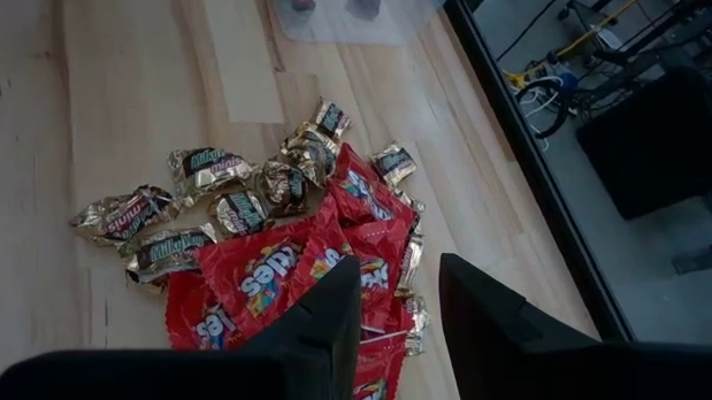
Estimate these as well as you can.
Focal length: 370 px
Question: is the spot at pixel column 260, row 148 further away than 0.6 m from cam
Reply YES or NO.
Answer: NO

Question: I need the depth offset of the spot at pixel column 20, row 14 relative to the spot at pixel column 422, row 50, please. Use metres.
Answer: -0.177

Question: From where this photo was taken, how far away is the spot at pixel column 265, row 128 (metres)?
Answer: 0.279

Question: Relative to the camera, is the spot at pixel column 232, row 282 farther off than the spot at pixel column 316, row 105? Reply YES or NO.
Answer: NO

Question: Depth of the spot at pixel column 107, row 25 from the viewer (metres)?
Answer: 0.257

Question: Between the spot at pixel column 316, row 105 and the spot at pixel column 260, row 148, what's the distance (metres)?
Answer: 0.069

